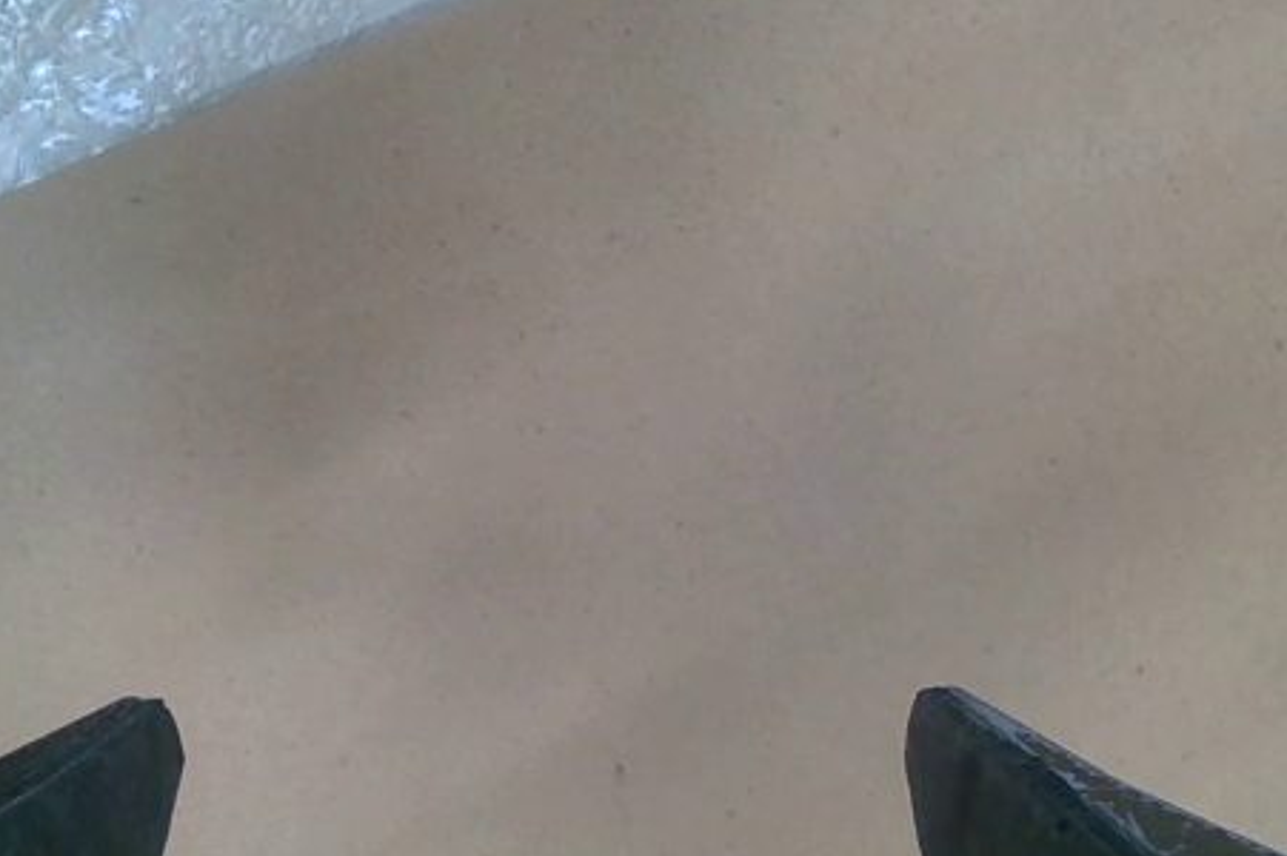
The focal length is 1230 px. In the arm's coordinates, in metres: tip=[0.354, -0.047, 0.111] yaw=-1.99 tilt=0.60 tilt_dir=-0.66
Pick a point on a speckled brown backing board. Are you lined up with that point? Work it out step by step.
Speckled brown backing board: at (769, 340)
Going straight down, the gripper lands at: (485, 516)
Offset right in the picture: about 0.055 m
Offset up in the picture: about 0.033 m
Picture right, in the arm's axes = (cos(yaw), sin(yaw)) = (cos(-1.99), sin(-1.99)) = (-0.407, -0.913)
Picture up, in the arm's axes = (-sin(yaw), cos(yaw)) = (0.913, -0.407)
Move = offset right * picture right + offset up * picture up = 0.055 * (-0.407, -0.913) + 0.033 * (0.913, -0.407) = (0.008, -0.064) m
Target = tip + move = (0.354, -0.047) + (0.008, -0.064) = (0.362, -0.111) m
Distance to move = sqrt(0.008^2 + (-0.064)^2) = 0.064 m
Lined up (within 0.02 m)? 0.064 >= 0.02, so no
